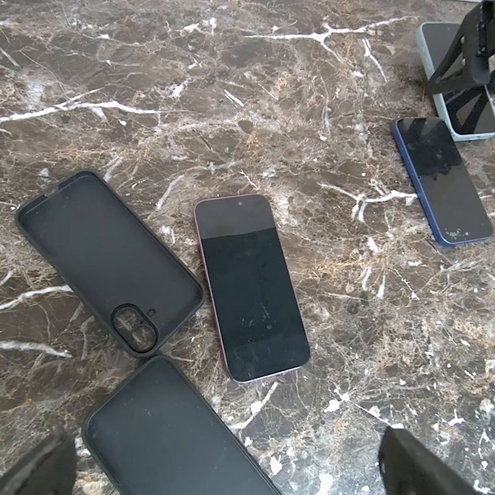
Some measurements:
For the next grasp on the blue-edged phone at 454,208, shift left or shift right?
right
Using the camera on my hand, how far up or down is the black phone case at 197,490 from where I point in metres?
0.129 m down
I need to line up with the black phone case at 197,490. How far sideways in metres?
0.019 m to the left
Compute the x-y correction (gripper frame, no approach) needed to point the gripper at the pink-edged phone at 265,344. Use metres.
0.031 m to the right, 0.067 m down
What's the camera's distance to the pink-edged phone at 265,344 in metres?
about 0.243 m
